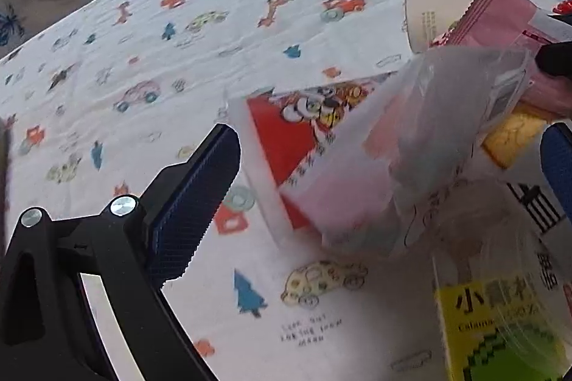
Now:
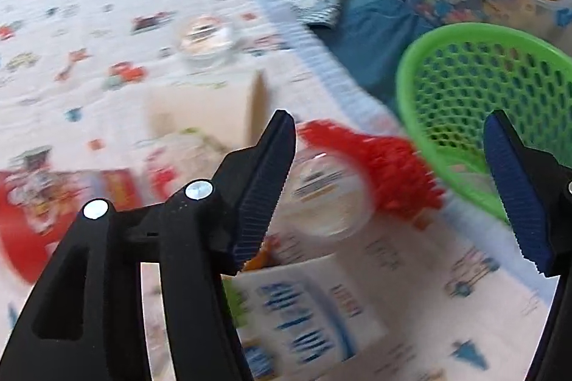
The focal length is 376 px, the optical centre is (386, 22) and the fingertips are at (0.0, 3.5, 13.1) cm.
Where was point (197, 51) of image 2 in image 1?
out of view
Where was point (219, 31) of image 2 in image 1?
out of view
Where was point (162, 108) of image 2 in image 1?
[424, 7]
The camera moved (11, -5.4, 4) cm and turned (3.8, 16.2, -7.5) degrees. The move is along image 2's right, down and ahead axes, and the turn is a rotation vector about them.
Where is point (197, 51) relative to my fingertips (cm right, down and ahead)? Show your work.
Match in image 1: out of view, so can't triangulate
Depth ≈ 31.8 cm
Right of the camera ≈ -17.6 cm
Down from the camera ≈ 2.7 cm
Offset = (right, down, depth) - fingertips = (-17.6, 2.7, 31.8) - (0.0, 3.5, 13.1) = (-17.6, -0.8, 18.7) cm
If I closed now, would that point be between the fingertips? no
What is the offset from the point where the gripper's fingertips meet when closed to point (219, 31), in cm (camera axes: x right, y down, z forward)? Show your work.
Match in image 1: out of view, so can't triangulate
Depth ≈ 33.5 cm
Right of the camera ≈ -15.9 cm
Down from the camera ≈ 0.9 cm
Offset = (right, down, depth) - fingertips = (-15.9, 0.9, 33.5) - (0.0, 3.5, 13.1) = (-15.9, -2.6, 20.4) cm
If I closed now, would that point be between the fingertips? no
